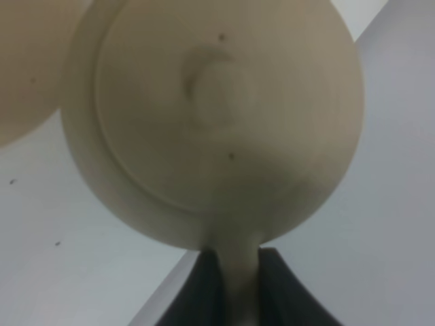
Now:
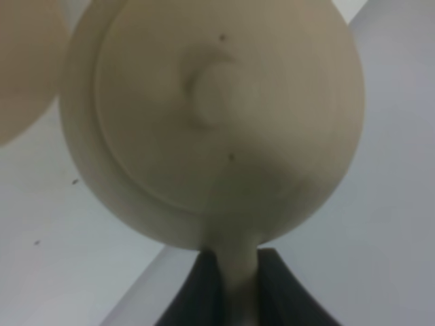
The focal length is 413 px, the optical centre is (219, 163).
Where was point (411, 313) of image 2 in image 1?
out of view
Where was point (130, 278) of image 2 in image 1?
[151, 286]
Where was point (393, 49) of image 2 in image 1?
[417, 44]
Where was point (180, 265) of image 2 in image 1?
hidden
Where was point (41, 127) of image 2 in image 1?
[54, 123]
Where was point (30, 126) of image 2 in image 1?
[43, 122]
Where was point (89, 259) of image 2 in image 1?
[108, 265]
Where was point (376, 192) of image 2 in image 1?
[404, 194]
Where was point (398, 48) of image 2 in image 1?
[422, 43]
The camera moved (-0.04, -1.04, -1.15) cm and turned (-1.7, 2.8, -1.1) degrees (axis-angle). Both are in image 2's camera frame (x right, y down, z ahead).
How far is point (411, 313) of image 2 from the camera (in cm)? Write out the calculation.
Same point in image 1: out of view, so can't triangulate
Depth by eye ≈ 49.0 cm
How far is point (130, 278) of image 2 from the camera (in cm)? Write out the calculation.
Same point in image 1: (151, 286)
Lens distortion: small
Corrected for the turn = (151, 286) rotated by (1.7, -2.8, 1.1) degrees = (128, 272)
Disparity in y = 272 - 278 = -6 px, too small to triangulate
Depth by eye ≈ 53.8 cm
